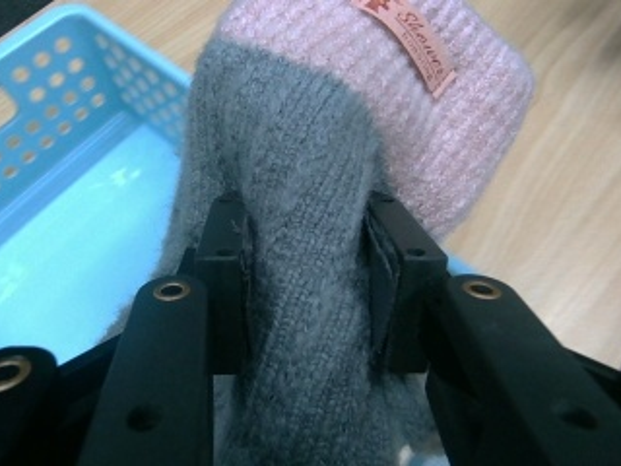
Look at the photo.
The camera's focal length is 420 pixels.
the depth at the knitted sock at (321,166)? 9.3 cm
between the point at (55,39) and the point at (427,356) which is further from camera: The point at (55,39)
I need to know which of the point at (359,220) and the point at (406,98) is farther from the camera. The point at (406,98)
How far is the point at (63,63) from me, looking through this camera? 24.5 cm
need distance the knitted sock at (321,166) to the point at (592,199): 26.8 cm
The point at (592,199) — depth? 29.0 cm
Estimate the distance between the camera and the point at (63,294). 25.1 cm
